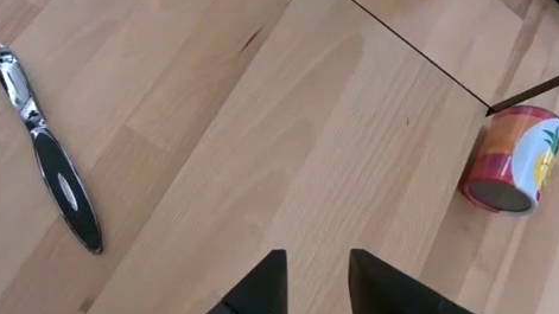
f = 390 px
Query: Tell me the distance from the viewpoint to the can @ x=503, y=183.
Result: It's about 33.0 cm away.
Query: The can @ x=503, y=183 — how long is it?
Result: 10.1 cm.
